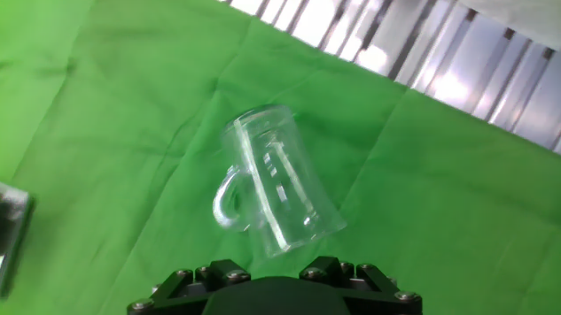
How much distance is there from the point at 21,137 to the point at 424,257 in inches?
18.50

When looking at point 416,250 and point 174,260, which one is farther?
point 174,260

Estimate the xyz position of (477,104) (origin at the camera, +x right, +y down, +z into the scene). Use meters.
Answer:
(0.188, -0.050, 0.383)

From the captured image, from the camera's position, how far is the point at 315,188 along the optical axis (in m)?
0.39

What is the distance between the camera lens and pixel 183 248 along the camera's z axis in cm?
43.0

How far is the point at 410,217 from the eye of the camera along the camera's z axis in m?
0.38

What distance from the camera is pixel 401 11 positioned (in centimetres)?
40.4

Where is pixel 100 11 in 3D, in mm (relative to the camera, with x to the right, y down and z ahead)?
(-209, -169, 467)

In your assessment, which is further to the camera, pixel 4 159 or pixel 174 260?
pixel 4 159

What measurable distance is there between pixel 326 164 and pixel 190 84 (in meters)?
0.17

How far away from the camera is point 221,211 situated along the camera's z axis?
411 millimetres

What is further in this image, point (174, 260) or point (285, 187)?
point (174, 260)

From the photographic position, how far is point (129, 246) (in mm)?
444

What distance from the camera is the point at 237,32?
1.424 feet

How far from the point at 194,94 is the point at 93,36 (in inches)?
5.67

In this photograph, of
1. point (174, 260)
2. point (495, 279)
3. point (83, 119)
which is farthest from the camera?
point (83, 119)

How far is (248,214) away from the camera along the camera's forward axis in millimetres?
393

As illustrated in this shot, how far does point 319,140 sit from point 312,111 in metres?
0.03

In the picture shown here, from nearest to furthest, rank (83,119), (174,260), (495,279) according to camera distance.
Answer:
(495,279) < (174,260) < (83,119)

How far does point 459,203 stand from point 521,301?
0.10 meters

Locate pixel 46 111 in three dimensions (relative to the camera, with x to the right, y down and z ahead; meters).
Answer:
(-0.276, -0.055, 0.476)

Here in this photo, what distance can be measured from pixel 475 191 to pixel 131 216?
35.4cm

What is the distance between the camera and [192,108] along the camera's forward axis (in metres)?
0.44
